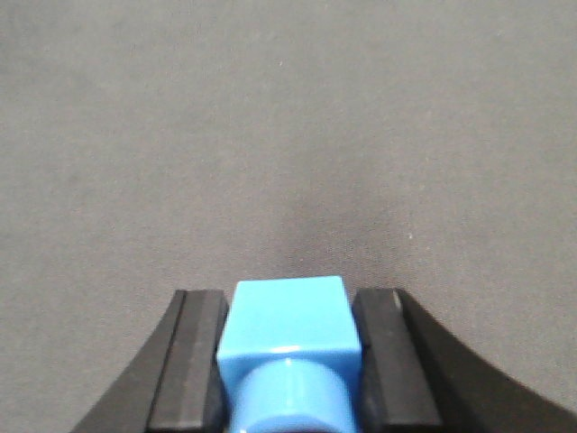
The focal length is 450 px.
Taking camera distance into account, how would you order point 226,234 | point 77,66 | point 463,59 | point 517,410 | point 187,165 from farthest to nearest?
point 77,66 → point 463,59 → point 187,165 → point 226,234 → point 517,410

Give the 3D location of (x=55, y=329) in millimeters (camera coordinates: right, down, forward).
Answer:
(-187, 103, 360)

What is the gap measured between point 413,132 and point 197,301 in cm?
36.5

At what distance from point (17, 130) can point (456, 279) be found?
46.1 centimetres

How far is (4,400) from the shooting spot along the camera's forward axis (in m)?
0.335

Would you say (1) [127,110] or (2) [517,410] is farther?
(1) [127,110]

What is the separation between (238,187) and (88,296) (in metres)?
0.156

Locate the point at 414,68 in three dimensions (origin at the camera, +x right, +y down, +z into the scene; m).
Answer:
(0.133, -0.141, 0.472)

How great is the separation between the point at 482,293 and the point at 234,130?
27.0cm

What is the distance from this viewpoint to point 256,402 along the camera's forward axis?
79 mm

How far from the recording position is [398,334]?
0.302 ft

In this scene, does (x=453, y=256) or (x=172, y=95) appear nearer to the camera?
(x=453, y=256)

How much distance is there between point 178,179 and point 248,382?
0.358m

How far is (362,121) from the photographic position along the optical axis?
17.37 inches

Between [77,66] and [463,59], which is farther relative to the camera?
[77,66]

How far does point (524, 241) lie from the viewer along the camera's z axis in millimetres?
361

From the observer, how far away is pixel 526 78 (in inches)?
17.76

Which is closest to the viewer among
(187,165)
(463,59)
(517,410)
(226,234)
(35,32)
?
(517,410)

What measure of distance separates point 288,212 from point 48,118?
11.46 inches

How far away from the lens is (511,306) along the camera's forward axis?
336mm

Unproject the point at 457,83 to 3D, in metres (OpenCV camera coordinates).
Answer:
(0.172, -0.120, 0.456)

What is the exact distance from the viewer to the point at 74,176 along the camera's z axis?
439 millimetres

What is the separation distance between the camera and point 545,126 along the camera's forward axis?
418 mm
